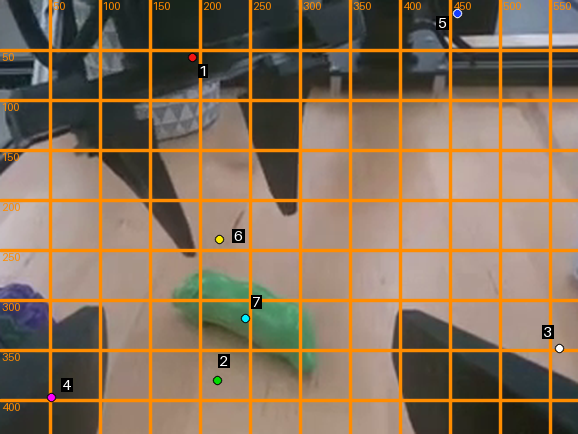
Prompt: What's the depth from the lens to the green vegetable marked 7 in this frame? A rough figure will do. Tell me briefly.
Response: Roughly 303mm from the viewpoint.

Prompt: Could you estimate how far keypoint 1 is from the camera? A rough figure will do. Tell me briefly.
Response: Estimated at 259mm.

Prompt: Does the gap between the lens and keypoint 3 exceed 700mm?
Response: no

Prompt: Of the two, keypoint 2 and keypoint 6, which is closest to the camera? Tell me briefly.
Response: Closer: keypoint 2

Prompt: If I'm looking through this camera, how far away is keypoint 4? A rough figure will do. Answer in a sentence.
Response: I'd say 67mm.

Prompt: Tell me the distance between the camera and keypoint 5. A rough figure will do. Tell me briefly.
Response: Roughly 2370mm from the viewpoint.

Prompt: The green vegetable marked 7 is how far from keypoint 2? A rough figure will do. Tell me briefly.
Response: Around 36mm.

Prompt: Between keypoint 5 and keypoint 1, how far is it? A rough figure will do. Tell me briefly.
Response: 2330mm

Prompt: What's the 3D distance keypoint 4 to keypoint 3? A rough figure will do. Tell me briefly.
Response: approx 309mm

